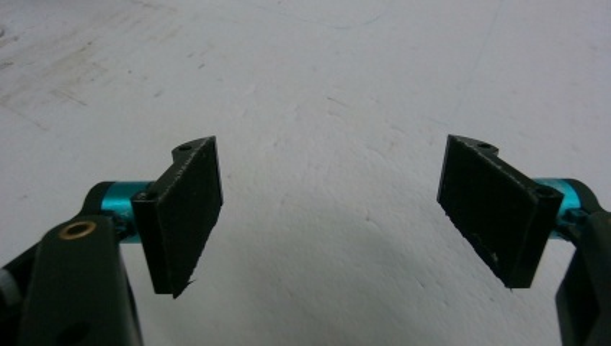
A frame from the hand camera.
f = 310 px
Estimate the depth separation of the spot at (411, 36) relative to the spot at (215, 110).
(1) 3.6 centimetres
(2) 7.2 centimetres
(1)
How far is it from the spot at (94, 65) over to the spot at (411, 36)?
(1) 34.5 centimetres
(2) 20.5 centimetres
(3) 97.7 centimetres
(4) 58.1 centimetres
(2)
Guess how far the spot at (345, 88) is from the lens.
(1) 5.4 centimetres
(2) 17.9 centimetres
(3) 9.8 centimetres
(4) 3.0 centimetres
(2)
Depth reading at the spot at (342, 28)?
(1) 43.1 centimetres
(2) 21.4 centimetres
(2)
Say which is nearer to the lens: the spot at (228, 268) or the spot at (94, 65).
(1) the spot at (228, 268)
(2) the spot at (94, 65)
(1)
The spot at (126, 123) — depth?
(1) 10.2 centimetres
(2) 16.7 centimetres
(2)
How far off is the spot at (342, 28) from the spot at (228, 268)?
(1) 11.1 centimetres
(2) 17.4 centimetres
(2)
